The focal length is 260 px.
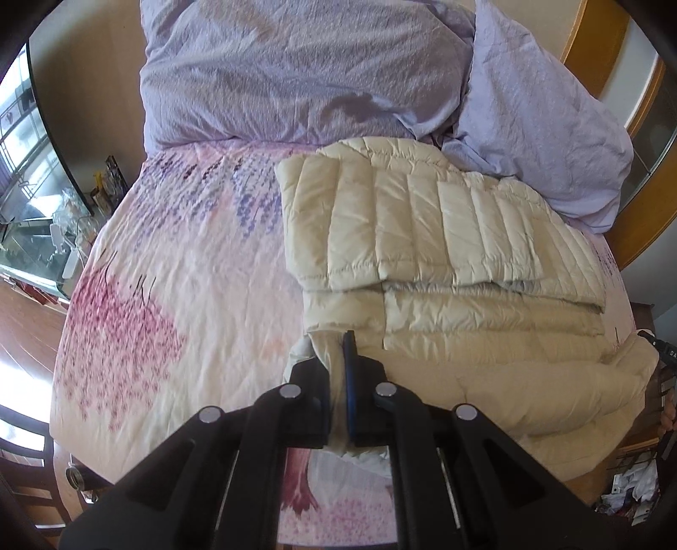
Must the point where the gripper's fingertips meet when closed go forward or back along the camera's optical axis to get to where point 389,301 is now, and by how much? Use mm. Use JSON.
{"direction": "forward", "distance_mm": 110}

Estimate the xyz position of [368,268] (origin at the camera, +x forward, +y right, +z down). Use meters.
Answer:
(0.236, 0.029, -0.008)

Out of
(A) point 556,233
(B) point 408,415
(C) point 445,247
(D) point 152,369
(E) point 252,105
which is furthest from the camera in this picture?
(A) point 556,233

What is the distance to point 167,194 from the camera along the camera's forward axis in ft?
1.02

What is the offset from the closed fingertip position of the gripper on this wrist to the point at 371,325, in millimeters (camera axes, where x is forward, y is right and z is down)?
(97, 31, 8)

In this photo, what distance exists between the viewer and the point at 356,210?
0.872 ft

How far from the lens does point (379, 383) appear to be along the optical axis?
8.0 centimetres

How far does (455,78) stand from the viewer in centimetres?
30.0

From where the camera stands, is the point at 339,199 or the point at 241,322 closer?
the point at 241,322

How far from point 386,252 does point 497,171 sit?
0.33m

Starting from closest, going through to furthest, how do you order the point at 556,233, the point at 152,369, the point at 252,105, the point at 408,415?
the point at 408,415 < the point at 152,369 < the point at 252,105 < the point at 556,233

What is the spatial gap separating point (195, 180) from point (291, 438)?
38.2 cm

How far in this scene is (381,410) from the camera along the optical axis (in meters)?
0.07

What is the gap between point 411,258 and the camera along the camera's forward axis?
9.74 inches

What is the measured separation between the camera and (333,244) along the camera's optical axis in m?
0.25

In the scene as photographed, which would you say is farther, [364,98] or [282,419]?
[364,98]

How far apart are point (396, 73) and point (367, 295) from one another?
12.74 inches

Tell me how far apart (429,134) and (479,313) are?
32.9 cm

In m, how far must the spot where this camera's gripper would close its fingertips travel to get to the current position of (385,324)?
0.11

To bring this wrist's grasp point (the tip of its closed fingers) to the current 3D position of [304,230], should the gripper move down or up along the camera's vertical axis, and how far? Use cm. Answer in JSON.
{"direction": "up", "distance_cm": 8.1}

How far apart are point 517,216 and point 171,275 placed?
44.4cm

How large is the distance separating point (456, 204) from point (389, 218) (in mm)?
104

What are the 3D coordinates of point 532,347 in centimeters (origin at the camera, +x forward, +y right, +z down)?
(22.8, 22.3, 7.9)

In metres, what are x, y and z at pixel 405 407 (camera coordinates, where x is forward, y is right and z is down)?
(0.066, 0.019, 0.037)

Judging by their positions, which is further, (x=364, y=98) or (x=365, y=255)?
(x=364, y=98)

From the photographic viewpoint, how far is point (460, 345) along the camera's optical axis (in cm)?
22.2

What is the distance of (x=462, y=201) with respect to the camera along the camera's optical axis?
29.8cm
